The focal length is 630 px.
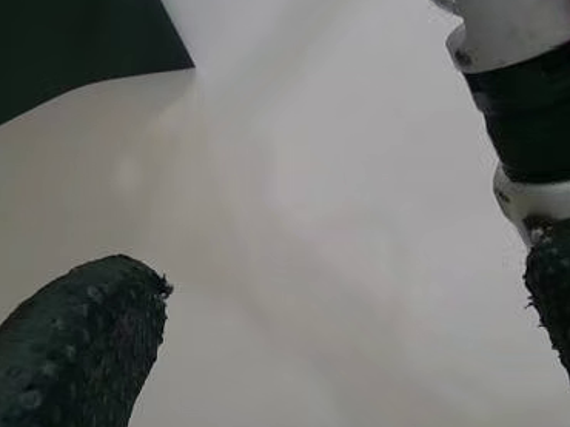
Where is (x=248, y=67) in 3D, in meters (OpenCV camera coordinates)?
(-0.028, -0.116, 0.502)

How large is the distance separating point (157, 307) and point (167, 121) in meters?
0.46

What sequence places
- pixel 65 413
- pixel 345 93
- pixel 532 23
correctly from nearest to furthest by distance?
pixel 65 413 → pixel 532 23 → pixel 345 93

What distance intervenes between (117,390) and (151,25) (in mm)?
448

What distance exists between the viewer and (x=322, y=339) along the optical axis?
0.60 m

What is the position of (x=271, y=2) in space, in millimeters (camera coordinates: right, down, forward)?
(-9, -158, 474)

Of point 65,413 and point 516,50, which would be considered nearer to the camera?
point 65,413

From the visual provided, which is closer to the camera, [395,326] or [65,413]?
[65,413]

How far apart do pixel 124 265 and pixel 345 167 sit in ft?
1.42

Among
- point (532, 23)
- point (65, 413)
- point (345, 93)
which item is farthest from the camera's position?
point (345, 93)

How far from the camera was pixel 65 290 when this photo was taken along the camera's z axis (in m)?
0.08

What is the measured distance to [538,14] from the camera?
0.529 ft

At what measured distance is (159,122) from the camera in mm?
545

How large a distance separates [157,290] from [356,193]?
43.2 centimetres

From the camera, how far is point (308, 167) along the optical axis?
52.6 cm

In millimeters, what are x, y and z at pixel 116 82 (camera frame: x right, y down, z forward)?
(-142, -110, 539)

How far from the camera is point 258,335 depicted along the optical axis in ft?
2.04

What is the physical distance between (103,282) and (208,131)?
461 mm

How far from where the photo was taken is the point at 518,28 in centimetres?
16.6

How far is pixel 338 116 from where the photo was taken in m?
0.50

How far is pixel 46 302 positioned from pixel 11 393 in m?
0.02

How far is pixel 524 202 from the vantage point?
0.19 meters

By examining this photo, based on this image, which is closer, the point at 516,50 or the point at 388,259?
the point at 516,50
